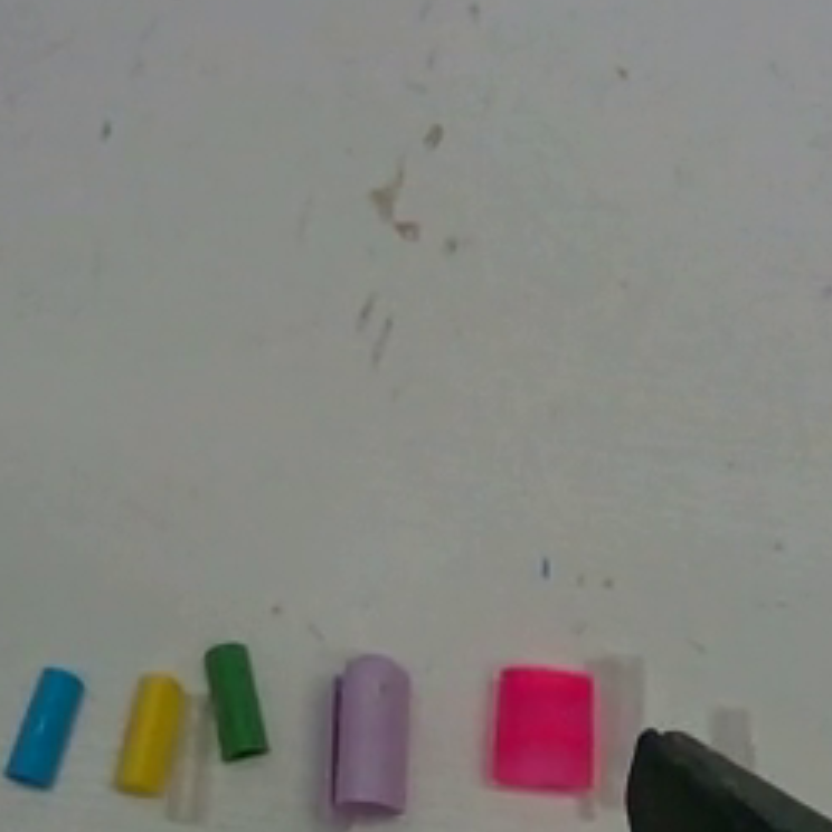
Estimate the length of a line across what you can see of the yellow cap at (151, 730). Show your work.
Physical size ~ 3.1 cm
Endpoints: (140, 792), (161, 676)
Size in the image = sqrt((161 - 140)**2 + (792 - 676)**2) = 118 px
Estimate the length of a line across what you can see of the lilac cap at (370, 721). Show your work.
Physical size ~ 4.0 cm
Endpoints: (367, 814), (373, 657)
Size in the image = sqrt((373 - 367)**2 + (814 - 657)**2) = 157 px
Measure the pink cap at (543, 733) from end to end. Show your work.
Physical size ~ 3.2 cm
Endpoints: (543, 669), (543, 790)
Size in the image = 790 - 669 = 121 px
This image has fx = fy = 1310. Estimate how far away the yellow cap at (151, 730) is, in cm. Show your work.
Depth = focal length * physical size / size in the image = 1310 * 3.1 / 118 = 34.4 cm
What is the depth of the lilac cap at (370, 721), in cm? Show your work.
Depth = focal length * physical size / size in the image = 1310 * 4.0 / 157 = 33.4 cm
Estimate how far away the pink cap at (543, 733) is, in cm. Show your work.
Depth = focal length * physical size / size in the image = 1310 * 3.2 / 121 = 34.6 cm
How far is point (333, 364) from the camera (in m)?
0.39
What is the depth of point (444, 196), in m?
0.42
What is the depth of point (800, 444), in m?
0.39
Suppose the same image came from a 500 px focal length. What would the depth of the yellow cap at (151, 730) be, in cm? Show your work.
Depth = focal length * physical size / size in the image = 500 * 3.1 / 118 = 13.1 cm
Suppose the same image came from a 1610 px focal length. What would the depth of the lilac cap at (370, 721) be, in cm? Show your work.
Depth = focal length * physical size / size in the image = 1610 * 4.0 / 157 = 41.0 cm
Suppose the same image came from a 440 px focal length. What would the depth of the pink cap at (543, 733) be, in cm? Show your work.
Depth = focal length * physical size / size in the image = 440 * 3.2 / 121 = 11.6 cm
